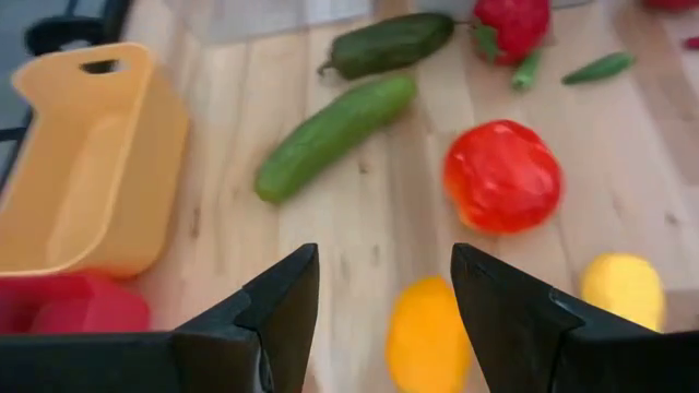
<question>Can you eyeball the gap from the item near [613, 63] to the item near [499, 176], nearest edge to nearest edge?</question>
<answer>10.5 cm.</answer>
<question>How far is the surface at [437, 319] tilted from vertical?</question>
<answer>83 deg.</answer>
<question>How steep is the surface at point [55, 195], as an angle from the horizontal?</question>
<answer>84 deg.</answer>
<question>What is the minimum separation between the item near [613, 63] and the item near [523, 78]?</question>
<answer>2.3 cm.</answer>
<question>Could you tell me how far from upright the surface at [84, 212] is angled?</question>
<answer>88 deg.</answer>
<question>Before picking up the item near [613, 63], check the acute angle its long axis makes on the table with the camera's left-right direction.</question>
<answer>7 deg.</answer>
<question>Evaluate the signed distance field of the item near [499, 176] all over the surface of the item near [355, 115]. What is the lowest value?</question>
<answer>6.9 cm.</answer>
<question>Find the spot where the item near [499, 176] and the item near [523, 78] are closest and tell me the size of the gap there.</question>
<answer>8.0 cm.</answer>
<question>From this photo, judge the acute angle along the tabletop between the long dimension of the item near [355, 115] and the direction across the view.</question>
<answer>36 deg.</answer>
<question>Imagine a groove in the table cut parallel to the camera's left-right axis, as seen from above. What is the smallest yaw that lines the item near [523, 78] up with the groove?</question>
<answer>53 deg.</answer>
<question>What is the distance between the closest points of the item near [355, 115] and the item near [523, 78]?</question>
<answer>8.4 cm.</answer>
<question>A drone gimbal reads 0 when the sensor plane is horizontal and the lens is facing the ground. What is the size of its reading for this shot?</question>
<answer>26 deg.</answer>
